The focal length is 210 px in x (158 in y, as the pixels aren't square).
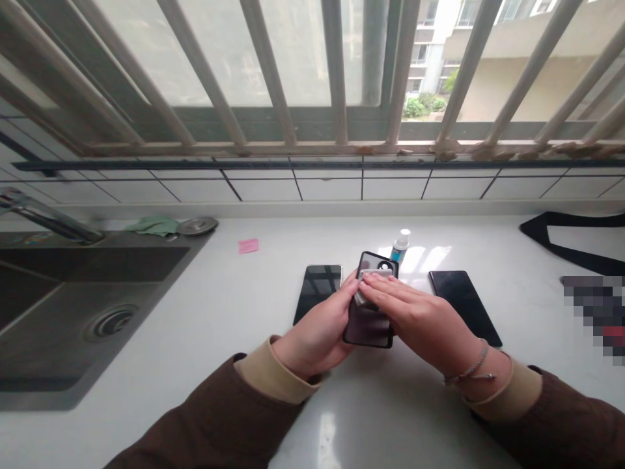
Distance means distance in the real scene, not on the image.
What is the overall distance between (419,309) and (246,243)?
40.8cm

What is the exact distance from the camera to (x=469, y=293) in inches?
12.37

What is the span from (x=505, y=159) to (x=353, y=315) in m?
0.49

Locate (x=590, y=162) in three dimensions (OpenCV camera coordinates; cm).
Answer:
(56.9, -19.9, 32.1)

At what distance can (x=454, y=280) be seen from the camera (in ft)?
1.11

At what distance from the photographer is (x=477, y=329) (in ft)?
0.89

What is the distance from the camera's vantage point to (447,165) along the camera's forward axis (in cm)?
38.9

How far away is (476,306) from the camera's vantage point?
0.30 meters

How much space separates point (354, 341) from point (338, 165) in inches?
16.20

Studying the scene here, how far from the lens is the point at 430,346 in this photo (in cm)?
20.0

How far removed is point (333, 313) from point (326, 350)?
51mm

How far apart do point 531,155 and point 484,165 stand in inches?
3.36

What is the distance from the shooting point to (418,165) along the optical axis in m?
0.40

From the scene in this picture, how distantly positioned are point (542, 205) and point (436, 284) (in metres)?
0.41

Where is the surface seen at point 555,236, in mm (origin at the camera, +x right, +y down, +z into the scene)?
(515, 5, 347)

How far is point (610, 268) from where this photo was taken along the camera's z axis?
0.984ft

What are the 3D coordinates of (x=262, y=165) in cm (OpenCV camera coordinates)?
(-9.8, -19.0, 46.8)

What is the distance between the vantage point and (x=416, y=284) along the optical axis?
36.7cm
